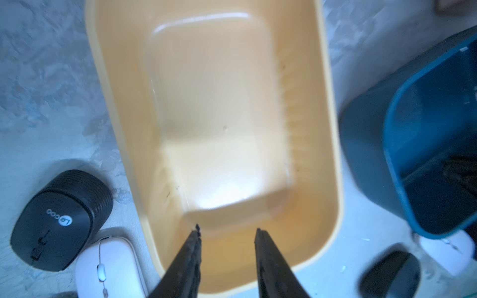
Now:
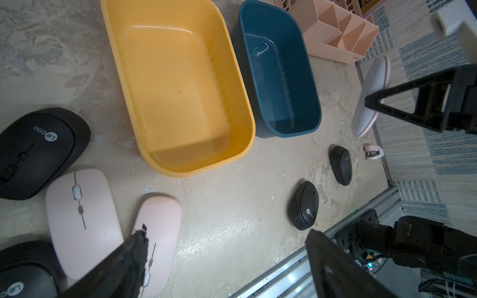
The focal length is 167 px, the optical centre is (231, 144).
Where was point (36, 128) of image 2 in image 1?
[49, 211]
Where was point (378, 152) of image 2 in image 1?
out of view
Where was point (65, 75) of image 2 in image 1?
[82, 118]
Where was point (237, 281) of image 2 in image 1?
out of view
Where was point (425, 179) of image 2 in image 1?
out of view
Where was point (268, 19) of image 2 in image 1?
out of view
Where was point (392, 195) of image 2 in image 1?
out of view
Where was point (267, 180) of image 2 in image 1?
[339, 246]
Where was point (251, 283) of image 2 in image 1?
out of view
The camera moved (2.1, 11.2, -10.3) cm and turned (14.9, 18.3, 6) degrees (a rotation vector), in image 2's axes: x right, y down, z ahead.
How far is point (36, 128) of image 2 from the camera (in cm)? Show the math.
In image 1: (49, 211)
Lens distortion: small
Without the rotation = (49, 211) rotated by (-14.9, -18.3, -6) degrees = (-220, 400)
Disparity in y = 400 − 128 = 272 px
Pixels from centre = 400 − 144 = 256 px
Depth = (focal length × move down − pixels from centre × move ahead) ÷ disparity = (167 × 11.2 − 256 × (-10.3)) ÷ 272 = (1870.4 − (-2636.8)) ÷ 272 = 4507.2 ÷ 272 = 16.6 cm
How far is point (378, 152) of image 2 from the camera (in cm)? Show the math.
In image 1: out of view, so can't triangulate
Depth ≈ 52.7 cm
